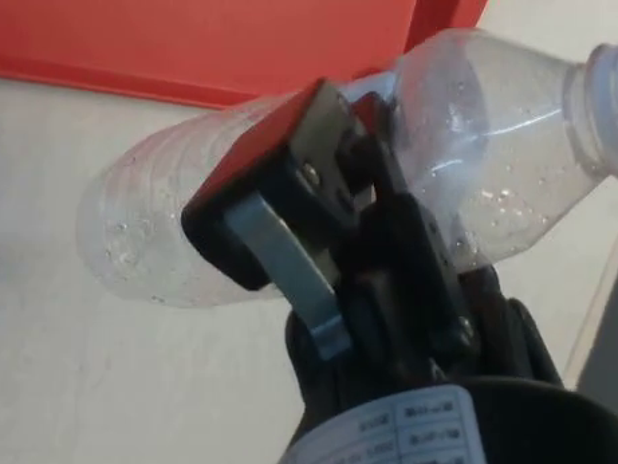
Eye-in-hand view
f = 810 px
In camera coordinates, the spot at <168, 311> has a depth of 520 mm.
Of the spot at <150, 322> and the spot at <267, 451>, the one nearer the lens is the spot at <150, 322>.
The distance between the lens and the spot at <118, 366> is 519 mm.
